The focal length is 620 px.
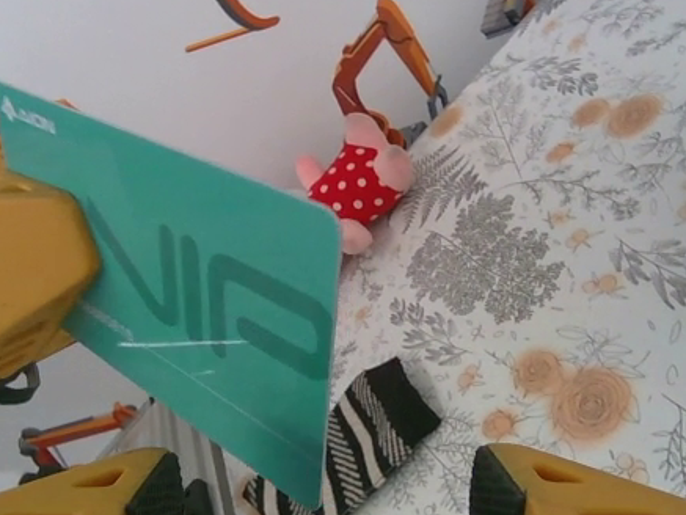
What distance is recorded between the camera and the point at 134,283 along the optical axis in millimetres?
113

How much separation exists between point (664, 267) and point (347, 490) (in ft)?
0.786

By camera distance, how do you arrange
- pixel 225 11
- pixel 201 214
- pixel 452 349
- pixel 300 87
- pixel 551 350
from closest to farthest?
pixel 201 214
pixel 551 350
pixel 452 349
pixel 225 11
pixel 300 87

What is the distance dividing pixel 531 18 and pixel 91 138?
62.3 cm

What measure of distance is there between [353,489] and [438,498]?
0.063 metres

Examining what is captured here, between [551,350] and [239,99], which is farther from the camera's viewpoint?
[239,99]

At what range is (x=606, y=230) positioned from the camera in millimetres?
400

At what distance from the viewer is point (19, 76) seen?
0.585 m

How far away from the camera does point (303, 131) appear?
2.289 feet

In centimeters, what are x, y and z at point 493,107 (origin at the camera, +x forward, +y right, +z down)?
(58.6, 14.2, -14.1)

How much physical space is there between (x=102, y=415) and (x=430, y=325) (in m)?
0.472

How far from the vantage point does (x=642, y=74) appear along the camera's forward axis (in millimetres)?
462

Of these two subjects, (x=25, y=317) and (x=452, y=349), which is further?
(x=452, y=349)

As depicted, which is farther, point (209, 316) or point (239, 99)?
point (239, 99)

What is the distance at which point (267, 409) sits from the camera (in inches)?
4.02

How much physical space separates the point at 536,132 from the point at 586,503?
47.8 centimetres

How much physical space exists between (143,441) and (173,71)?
0.409 metres

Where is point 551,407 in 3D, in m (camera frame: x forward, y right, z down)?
(0.352, 0.117, 0.084)

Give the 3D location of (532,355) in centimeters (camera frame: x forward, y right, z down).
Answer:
(38.3, 11.6, 6.0)

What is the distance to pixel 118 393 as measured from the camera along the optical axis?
737 millimetres

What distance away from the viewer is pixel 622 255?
379 millimetres

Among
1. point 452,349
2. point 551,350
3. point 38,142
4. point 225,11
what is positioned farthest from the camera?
point 225,11

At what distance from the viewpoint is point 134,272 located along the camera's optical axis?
0.111 metres
